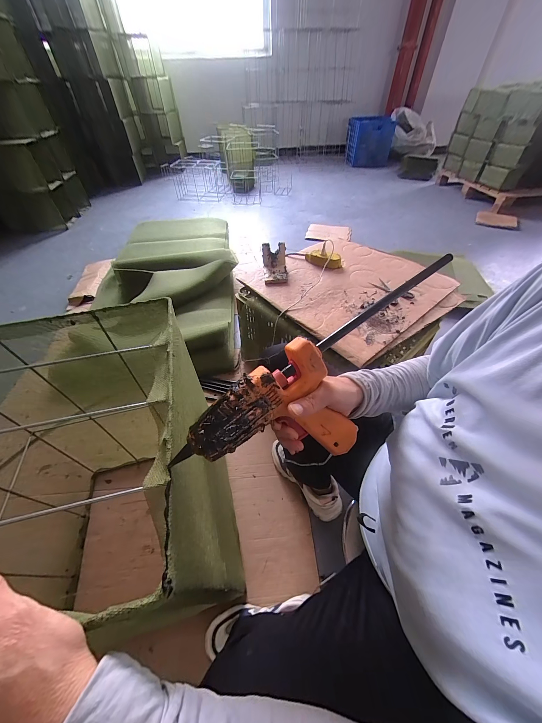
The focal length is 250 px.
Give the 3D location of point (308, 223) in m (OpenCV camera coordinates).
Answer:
(0.302, -1.114, 2.055)

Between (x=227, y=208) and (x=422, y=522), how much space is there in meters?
2.655

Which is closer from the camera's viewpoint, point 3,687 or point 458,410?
point 3,687

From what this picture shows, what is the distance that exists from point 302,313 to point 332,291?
15.5 centimetres

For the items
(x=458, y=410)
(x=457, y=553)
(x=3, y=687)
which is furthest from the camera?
(x=458, y=410)

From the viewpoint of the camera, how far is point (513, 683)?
0.152 metres

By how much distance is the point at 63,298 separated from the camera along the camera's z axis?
4.749 feet

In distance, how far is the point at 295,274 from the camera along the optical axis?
36.14 inches

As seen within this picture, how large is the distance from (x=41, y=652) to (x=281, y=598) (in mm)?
605

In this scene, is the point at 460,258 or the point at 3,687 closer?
the point at 3,687

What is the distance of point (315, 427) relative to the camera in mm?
291

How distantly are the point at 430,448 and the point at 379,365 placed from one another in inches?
16.74

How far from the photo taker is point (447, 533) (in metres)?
0.221

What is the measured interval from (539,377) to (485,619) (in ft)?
0.582

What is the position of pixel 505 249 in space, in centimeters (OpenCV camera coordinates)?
(156.7, -74.9, 169.9)

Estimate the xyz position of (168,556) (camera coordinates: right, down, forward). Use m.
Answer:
(-0.083, 0.159, 0.206)

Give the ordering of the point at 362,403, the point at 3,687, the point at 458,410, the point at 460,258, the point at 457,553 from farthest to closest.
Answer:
1. the point at 460,258
2. the point at 362,403
3. the point at 458,410
4. the point at 457,553
5. the point at 3,687

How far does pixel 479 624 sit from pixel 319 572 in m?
0.566

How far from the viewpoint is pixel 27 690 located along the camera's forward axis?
0.490 ft

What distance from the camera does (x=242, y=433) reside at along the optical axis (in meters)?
0.253

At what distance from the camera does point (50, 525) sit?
631 mm

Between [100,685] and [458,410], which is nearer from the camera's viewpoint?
[100,685]

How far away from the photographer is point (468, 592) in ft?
0.630
